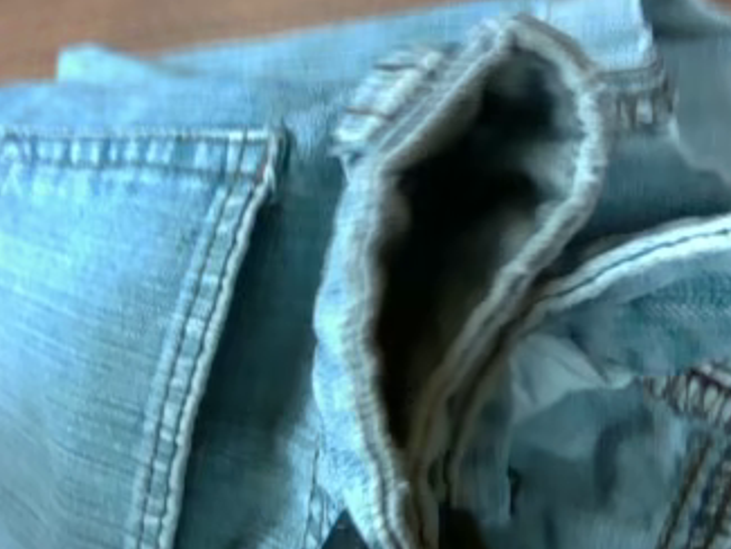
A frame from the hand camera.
In camera coordinates, the spot at <129, 194> has a depth of 6.9 in.
The spot at <57, 219> sits 7.4 in from the camera.
The camera sees the spot at <525, 266> at a depth of 4.0 in.
The Euclidean distance from the spot at <540, 302> to the spot at <57, 219> measures 5.2 in.
